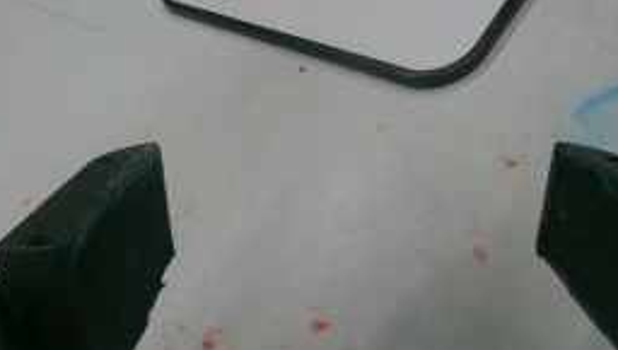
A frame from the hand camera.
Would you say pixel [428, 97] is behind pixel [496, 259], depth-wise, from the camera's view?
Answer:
Yes
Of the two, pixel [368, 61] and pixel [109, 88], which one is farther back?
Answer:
Pixel [109, 88]
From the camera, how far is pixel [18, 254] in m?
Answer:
~0.07 m
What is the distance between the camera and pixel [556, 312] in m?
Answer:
~0.12 m
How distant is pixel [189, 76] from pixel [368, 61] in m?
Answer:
~0.08 m
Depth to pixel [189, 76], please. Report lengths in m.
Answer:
~0.22 m
